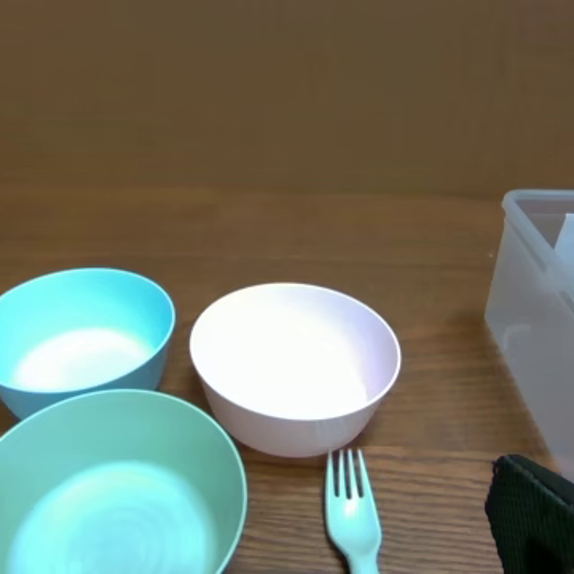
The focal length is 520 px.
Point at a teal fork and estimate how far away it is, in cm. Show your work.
Position in the image: (353, 517)
Endpoints: (326, 511), (377, 511)
Apparent span = 377 - 326 = 51 px
Real span ≈ 2.4 cm
Depth = focal length * real span / apparent span = 520 * 2.4 / 51 = 24.5 cm
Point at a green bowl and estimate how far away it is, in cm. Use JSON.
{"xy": [115, 488], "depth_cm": 26.2}
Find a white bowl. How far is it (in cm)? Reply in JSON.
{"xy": [295, 349], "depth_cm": 34.4}
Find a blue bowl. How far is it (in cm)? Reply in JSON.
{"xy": [69, 337], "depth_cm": 36.0}
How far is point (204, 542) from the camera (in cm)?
23.8
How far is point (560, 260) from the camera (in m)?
0.271
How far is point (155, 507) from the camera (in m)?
0.255
